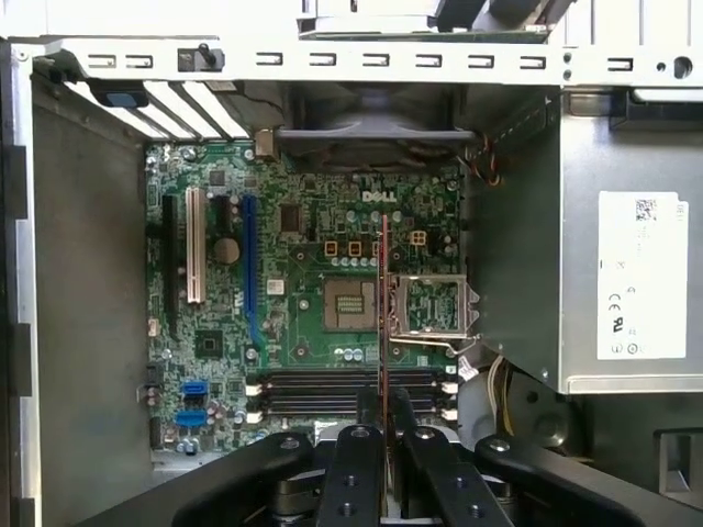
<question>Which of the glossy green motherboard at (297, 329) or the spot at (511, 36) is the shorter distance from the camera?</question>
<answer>That would be the spot at (511, 36).</answer>
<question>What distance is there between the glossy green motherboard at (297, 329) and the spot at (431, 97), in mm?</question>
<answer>The distance is about 208 millimetres.</answer>
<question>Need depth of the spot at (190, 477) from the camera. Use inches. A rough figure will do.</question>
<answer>The camera is 4 inches from the spot at (190, 477).</answer>
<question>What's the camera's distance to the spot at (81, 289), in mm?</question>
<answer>It's about 261 millimetres away.</answer>
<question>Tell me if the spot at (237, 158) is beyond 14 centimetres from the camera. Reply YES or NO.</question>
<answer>YES</answer>
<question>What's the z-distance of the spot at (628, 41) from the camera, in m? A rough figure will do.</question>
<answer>0.35 metres, roughly.</answer>
